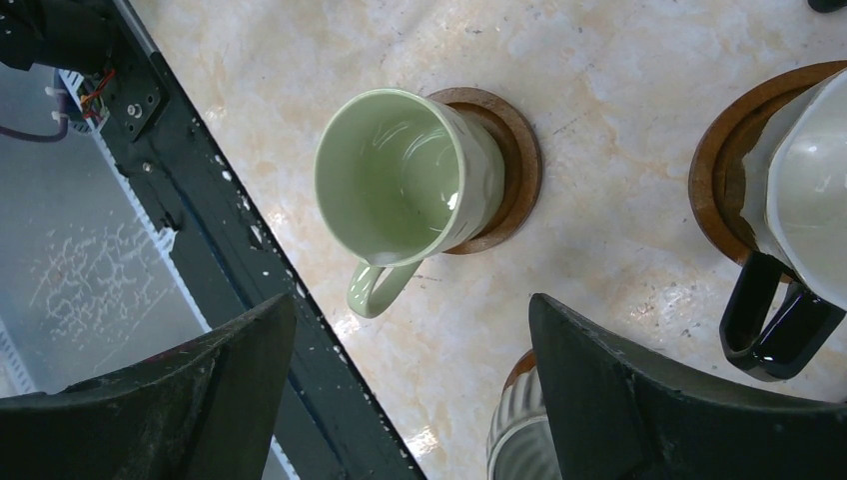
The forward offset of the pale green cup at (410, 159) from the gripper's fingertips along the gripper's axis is 6 in.
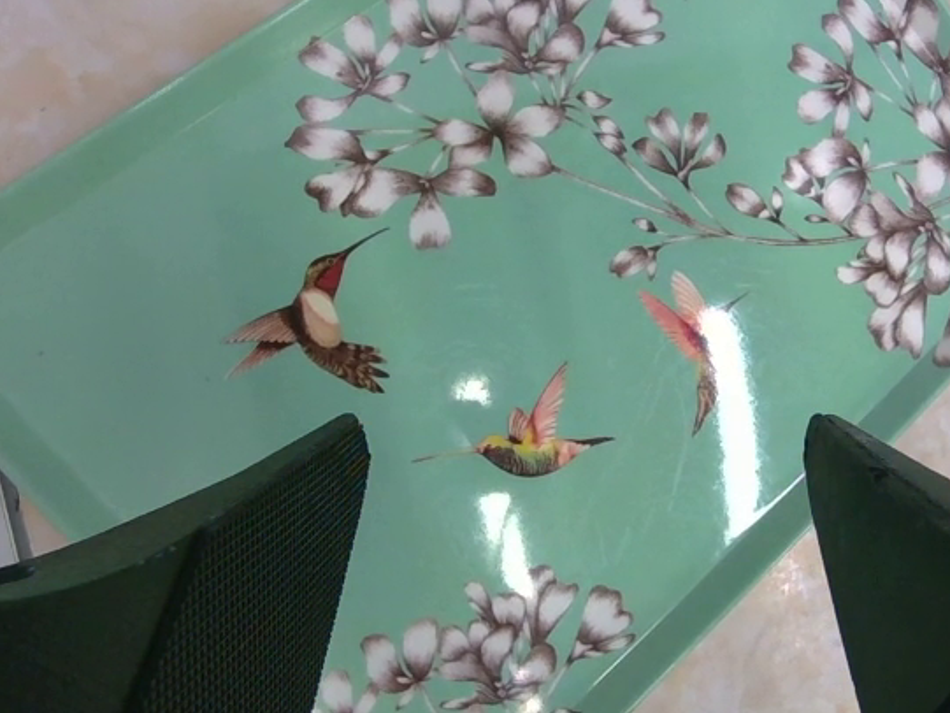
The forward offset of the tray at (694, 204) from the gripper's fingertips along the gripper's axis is 8 in.
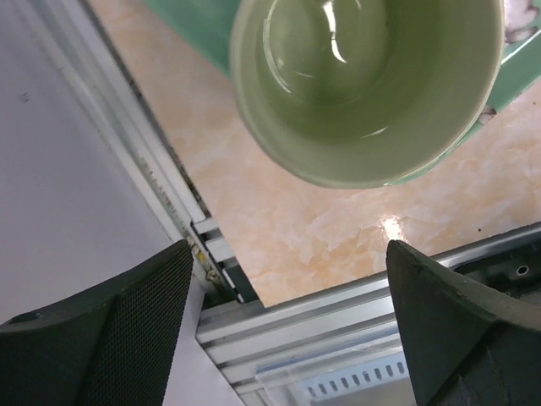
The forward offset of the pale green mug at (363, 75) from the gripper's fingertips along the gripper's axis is 4 in.
